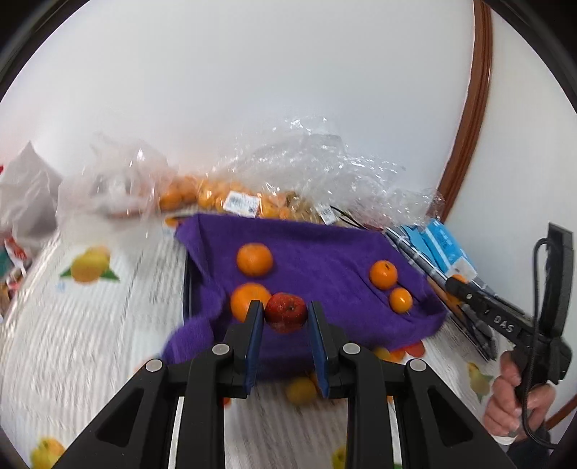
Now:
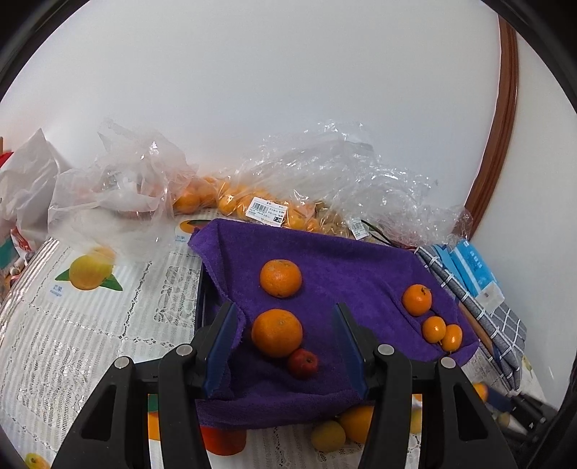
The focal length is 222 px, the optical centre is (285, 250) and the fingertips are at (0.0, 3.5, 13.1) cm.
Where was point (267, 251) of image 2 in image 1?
[243, 238]
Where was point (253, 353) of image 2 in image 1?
[231, 321]
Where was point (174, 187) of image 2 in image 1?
[158, 187]
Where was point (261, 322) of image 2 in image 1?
[237, 295]
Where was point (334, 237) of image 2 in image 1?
[305, 223]
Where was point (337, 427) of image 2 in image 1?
[308, 382]
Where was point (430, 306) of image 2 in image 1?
[396, 280]
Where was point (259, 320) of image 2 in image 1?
[235, 293]
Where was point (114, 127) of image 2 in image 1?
[103, 138]
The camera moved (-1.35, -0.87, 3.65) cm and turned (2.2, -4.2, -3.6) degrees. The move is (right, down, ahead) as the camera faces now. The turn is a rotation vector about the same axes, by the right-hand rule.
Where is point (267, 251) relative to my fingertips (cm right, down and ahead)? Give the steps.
Same point in image 1: (243, 238)
Lens distortion: small
Corrected for the turn = (243, 238) rotated by (-2.2, 4.2, 3.6) degrees = (260, 245)
Shift in x = 260 - 267 = -7 px, too small to triangulate
Estimated depth ≈ 26.8 cm
Right of the camera = (x - centre x) · depth / focal length = (267 - 285) · 26.8 / 222 = -2.2 cm
Down from the camera = (y - centre y) · depth / focal length = (251 - 250) · 26.8 / 222 = 0.1 cm
From the fingertips = (right, down, depth) - fingertips = (-2.2, 0.1, 26.8) - (0.0, 3.5, 13.1) = (-2.2, -3.4, 13.7) cm
Between the fingers? no
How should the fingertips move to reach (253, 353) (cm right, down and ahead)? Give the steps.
Same point in image 1: (231, 321)
Lens distortion: too large to triangulate
Estimated depth ≈ 15.7 cm
Right of the camera ≈ -2.5 cm
Down from the camera ≈ 8.0 cm
From the fingertips = (right, down, depth) - fingertips = (-2.5, 8.0, 15.7) - (0.0, 3.5, 13.1) = (-2.5, 4.5, 2.6) cm
Between the fingers? no
